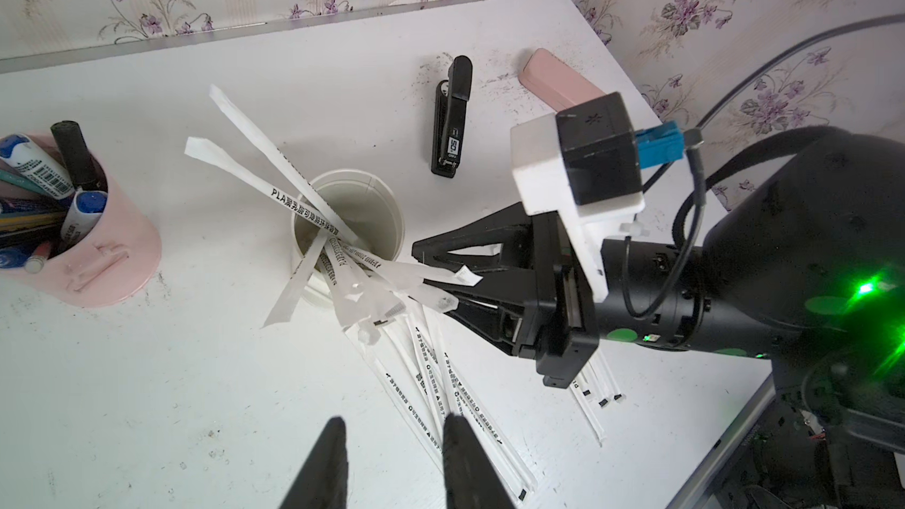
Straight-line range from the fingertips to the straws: 20 centimetres.
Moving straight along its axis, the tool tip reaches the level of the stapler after 40 centimetres.
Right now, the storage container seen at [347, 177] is 25 centimetres from the gripper tips.
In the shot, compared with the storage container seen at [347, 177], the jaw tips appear lower.
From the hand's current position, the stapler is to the right.
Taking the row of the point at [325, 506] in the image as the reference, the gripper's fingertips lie above it.
